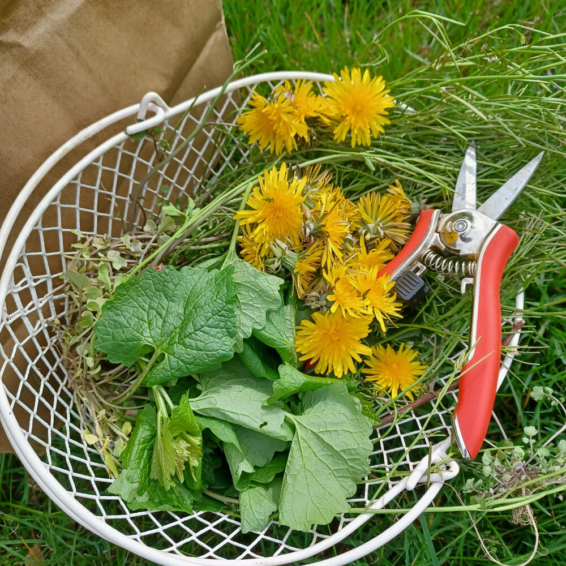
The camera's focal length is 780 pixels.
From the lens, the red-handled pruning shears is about 464 mm away.
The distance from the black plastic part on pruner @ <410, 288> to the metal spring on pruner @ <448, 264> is 31 mm.
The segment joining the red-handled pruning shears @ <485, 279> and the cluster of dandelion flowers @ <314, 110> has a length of 145 mm.
